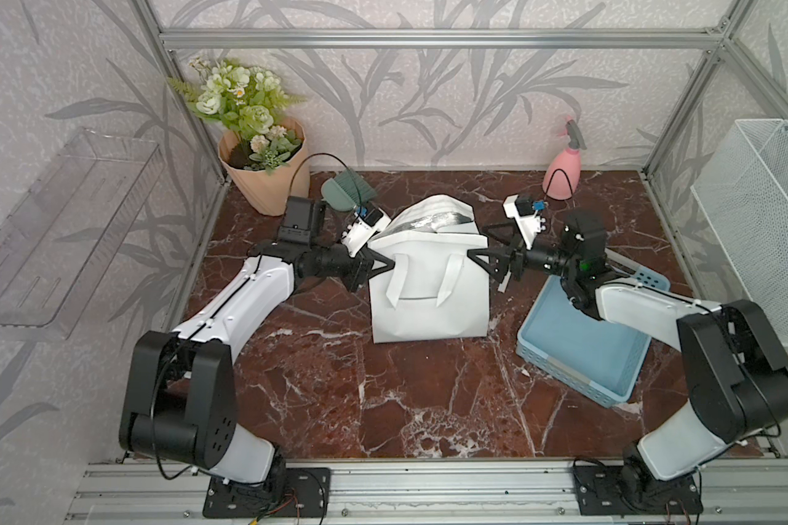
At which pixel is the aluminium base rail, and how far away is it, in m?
(387, 513), 0.741 m
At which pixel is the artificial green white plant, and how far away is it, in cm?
(262, 142), 101.2 cm
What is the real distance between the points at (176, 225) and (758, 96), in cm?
126.7
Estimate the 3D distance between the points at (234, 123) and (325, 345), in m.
0.491
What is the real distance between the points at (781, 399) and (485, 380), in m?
0.495
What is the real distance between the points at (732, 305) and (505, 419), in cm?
46.6
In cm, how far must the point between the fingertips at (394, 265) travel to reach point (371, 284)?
5.4
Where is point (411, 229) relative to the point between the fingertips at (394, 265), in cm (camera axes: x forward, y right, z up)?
0.1, 3.2, 6.7
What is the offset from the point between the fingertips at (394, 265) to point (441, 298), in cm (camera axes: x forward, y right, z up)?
-0.8, 8.7, -5.9
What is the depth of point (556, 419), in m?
0.831
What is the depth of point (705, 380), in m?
0.476
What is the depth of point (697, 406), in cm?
49.9
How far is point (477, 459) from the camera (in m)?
0.789
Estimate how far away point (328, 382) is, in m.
0.873
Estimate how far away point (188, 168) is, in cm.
112.7
